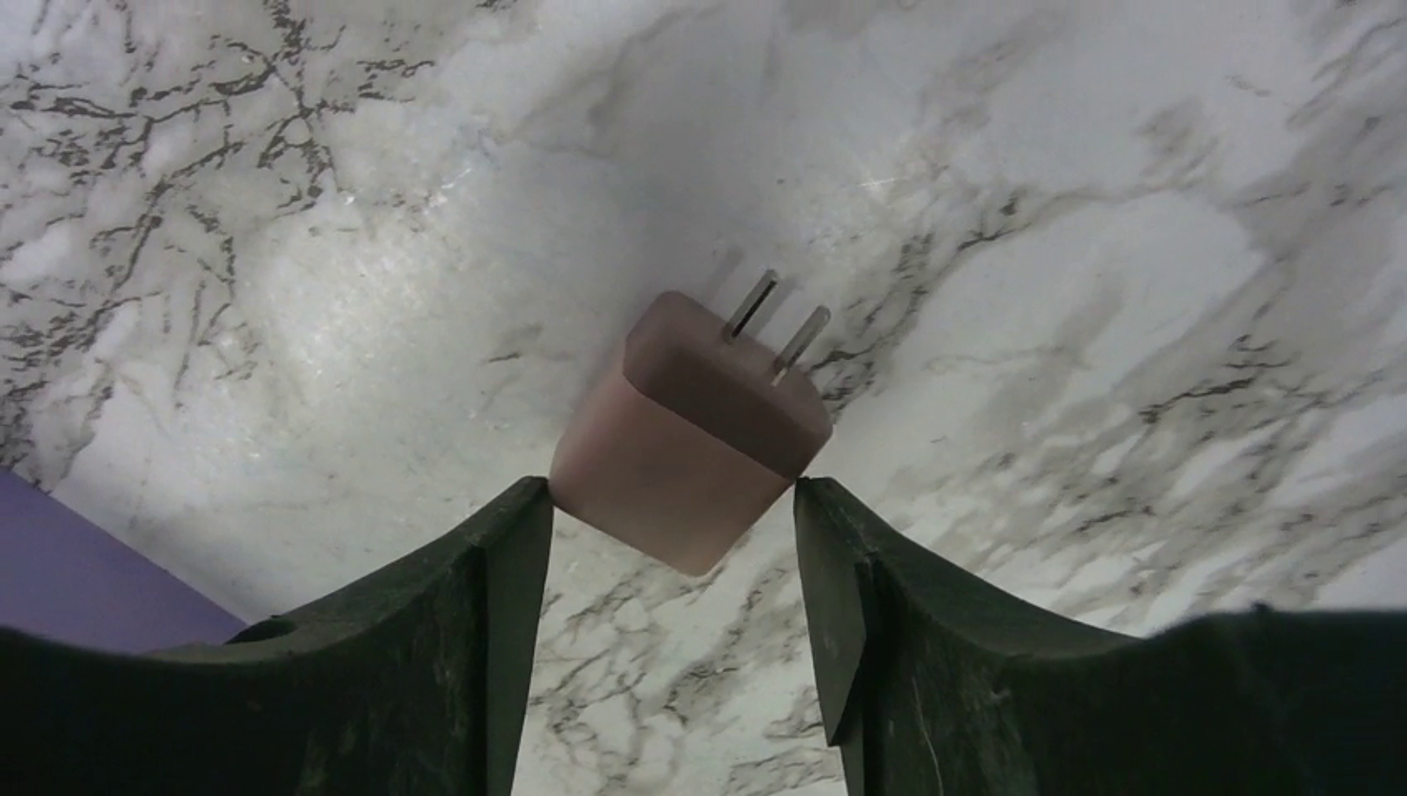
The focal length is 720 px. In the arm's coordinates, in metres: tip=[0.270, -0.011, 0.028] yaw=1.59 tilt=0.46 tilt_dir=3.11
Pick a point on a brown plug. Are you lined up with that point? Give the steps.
Brown plug: pixel (696, 435)
Going straight down, the gripper lands at: (675, 491)
Gap right in the picture ≈ 0.004 m
Gap up in the picture ≈ 0.018 m
Picture right, in the arm's axes = (cos(yaw), sin(yaw)) = (cos(1.59), sin(1.59)) = (-0.019, 1.000)
Picture up, in the arm's axes = (-sin(yaw), cos(yaw)) = (-1.000, -0.019)
Move = gap right × picture right + gap up × picture up = 0.004 × (-0.019, 1.000) + 0.018 × (-1.000, -0.019) = (-0.018, 0.004) m
Goal = tip + move = (0.270, -0.011) + (-0.018, 0.004) = (0.252, -0.007) m
Distance to move = √((-0.018)² + 0.004²) = 0.018 m
Lined up (within 0.02 m)? 0.018 < 0.02, so yes
